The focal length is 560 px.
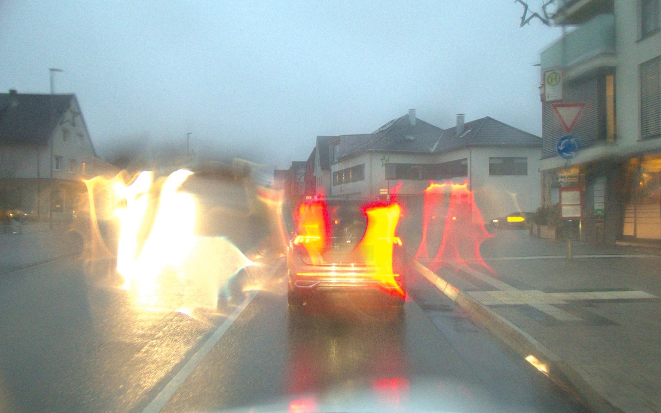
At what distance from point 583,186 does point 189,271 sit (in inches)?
665

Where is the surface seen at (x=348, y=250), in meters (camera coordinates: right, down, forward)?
(0.18, 0.63, 7.73)

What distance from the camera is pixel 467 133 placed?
56430 millimetres

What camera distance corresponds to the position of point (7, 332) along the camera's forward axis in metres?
6.36

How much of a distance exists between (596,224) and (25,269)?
62.9ft

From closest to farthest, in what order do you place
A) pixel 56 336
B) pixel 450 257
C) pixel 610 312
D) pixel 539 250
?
1. pixel 56 336
2. pixel 610 312
3. pixel 450 257
4. pixel 539 250

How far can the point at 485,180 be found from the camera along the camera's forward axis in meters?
53.9

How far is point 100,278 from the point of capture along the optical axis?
1077 centimetres

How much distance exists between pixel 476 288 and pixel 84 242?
1533cm

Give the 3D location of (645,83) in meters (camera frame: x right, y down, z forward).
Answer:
(10.32, -3.80, 18.55)

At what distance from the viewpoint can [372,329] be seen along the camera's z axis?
714 centimetres

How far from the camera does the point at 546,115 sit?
13.6m

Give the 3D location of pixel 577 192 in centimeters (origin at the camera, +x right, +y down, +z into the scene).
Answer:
(1003, -42, 2304)

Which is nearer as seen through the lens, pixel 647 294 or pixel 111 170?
pixel 647 294

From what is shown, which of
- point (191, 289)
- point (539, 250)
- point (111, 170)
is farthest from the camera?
point (111, 170)

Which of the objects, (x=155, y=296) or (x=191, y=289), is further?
(x=191, y=289)

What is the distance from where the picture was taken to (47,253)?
15.3m

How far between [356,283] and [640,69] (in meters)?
15.8

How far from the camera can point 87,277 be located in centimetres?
1077

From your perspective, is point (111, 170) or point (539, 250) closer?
point (539, 250)

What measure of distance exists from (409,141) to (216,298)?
54964mm

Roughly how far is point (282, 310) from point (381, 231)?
1804mm

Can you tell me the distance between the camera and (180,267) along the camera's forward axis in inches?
493
